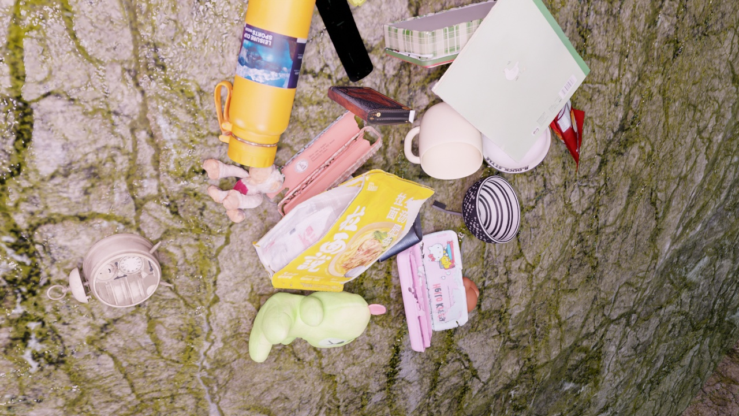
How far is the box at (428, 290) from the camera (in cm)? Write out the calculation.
Edges: (451, 230), (416, 351)
Real span ≈ 22.9 cm
Apparent span = √((451 − 416)² + (351 − 230)²) = 126 px
Focal length ≈ 530 px
Distance = focal length × real span / apparent span = 530 × 22.9 / 126 = 96.3 cm
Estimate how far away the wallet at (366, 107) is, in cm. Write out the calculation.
Edges: (332, 86), (405, 123)
Real span ≈ 11.0 cm
Apparent span = √((405 − 332)² + (123 − 86)²) = 82 px
Distance = focal length × real span / apparent span = 530 × 11.0 / 82 = 71.1 cm
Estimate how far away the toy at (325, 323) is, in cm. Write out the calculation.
Edges: (248, 338), (385, 310)
Real span ≈ 22.3 cm
Apparent span = √((385 − 248)² + (338 − 310)²) = 140 px
Distance = focal length × real span / apparent span = 530 × 22.3 / 140 = 84.4 cm
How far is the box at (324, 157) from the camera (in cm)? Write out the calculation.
Edges: (278, 211), (375, 128)
Real span ≈ 18.3 cm
Apparent span = √((375 − 278)² + (211 − 128)²) = 128 px
Distance = focal length × real span / apparent span = 530 × 18.3 / 128 = 75.8 cm
